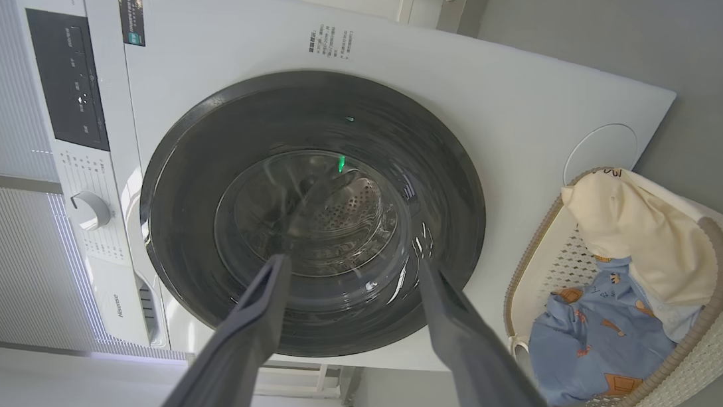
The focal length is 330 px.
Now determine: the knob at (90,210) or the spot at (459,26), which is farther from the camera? the spot at (459,26)
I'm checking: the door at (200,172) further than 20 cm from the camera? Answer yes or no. Yes
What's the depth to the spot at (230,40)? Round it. Its depth is about 34 cm.
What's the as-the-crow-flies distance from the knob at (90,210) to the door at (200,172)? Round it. 18 cm or so.
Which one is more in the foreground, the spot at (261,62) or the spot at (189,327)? The spot at (261,62) is the nearer one.
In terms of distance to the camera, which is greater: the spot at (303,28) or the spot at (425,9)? Probably the spot at (425,9).
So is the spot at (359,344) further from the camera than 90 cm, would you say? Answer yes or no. No
